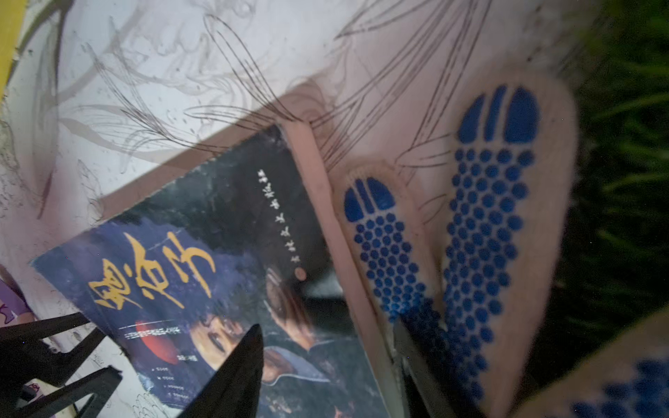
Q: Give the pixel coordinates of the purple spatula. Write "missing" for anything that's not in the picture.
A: missing
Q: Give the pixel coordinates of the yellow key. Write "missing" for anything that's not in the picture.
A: missing
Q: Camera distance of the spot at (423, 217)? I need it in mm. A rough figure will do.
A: 83 millimetres
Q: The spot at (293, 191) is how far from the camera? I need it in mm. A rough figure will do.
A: 84 millimetres
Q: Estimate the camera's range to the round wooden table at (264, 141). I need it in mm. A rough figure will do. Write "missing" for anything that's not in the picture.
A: missing
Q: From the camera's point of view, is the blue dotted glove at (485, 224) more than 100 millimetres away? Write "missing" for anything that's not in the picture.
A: no
